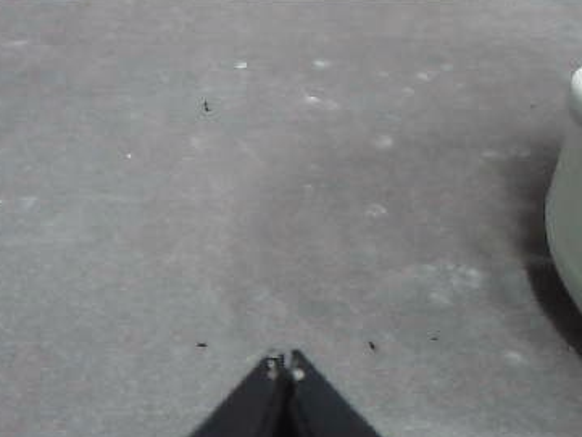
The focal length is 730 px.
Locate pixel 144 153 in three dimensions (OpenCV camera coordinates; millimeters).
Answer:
(-92, -40, 457)

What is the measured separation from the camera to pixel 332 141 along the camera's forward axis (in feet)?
1.565

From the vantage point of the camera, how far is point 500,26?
2.224 ft

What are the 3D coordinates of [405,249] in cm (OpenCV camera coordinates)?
(5.9, 1.6, 37.7)

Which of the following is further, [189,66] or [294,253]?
[189,66]

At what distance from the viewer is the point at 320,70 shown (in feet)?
1.910

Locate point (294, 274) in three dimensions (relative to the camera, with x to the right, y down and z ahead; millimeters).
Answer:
(2, 28, 355)

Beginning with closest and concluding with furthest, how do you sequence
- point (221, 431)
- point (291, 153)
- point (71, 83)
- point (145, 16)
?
point (221, 431), point (291, 153), point (71, 83), point (145, 16)

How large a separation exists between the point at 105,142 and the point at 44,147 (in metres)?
0.037

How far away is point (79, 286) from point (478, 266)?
19.3cm

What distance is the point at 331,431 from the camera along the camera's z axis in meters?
0.097

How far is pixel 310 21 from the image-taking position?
2.254ft

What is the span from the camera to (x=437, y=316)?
1.090 feet

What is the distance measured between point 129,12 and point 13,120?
0.252m

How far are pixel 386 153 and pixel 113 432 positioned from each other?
0.858 feet

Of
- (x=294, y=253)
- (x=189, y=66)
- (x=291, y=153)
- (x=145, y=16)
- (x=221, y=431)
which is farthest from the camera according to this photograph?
(x=145, y=16)

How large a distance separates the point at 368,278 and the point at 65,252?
0.151 metres

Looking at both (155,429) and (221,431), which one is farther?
(155,429)

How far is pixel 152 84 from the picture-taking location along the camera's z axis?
0.549m

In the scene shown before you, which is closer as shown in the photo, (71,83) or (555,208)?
(555,208)

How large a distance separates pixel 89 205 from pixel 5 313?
0.309 ft

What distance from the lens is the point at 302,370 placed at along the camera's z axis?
0.398ft

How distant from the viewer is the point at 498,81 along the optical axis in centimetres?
56.8
